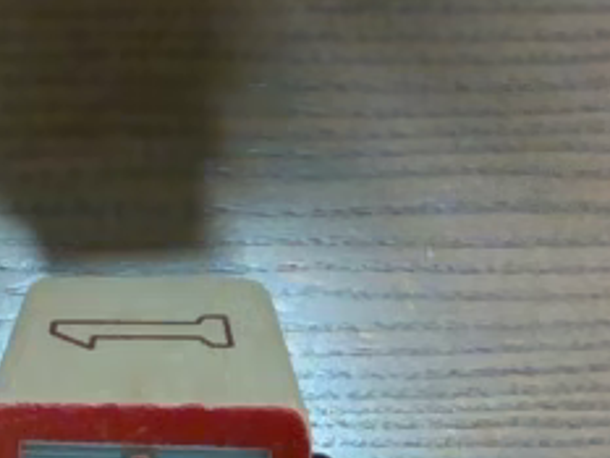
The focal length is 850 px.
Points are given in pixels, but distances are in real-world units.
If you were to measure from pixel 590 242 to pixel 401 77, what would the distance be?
0.042 meters

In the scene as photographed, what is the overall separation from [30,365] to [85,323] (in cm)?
1.1

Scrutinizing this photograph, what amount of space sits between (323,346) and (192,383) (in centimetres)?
6.5

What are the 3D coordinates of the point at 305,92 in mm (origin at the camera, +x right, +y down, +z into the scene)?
(-1, -20, 129)

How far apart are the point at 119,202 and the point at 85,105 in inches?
0.62

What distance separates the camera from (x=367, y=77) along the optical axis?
0.427 ft

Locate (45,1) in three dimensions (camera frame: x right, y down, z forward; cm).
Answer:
(-3.7, -3.2, 11.6)

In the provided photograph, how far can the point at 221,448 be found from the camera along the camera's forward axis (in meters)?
0.076

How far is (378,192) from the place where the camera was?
5.36 inches

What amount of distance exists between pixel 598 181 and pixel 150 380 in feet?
0.297

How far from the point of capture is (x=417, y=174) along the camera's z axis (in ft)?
0.448

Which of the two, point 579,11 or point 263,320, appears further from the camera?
point 579,11

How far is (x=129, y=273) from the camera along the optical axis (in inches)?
5.15

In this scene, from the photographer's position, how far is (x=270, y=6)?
0.406 feet

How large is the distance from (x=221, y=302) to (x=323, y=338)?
47mm

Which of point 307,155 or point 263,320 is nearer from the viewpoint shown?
point 263,320

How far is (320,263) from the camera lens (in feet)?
0.451

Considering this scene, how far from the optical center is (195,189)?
12.9 centimetres

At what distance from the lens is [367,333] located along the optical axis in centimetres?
14.3

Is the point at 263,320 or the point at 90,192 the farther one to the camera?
the point at 90,192

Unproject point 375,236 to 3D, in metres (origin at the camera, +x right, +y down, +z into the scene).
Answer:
(0.010, 0.001, 0.138)
